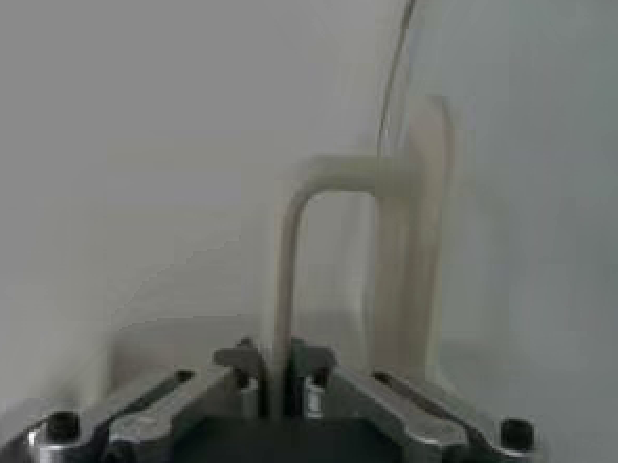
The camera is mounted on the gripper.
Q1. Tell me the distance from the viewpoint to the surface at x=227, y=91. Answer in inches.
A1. 19.6 in.

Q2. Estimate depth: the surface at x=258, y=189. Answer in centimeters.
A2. 53.6 cm.

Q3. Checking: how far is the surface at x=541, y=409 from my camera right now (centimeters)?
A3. 31.9 cm.

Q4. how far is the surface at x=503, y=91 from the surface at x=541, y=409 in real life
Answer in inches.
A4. 6.5 in.

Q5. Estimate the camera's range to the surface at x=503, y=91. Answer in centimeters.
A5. 37.8 cm.

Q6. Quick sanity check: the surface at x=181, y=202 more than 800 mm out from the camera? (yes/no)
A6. No.

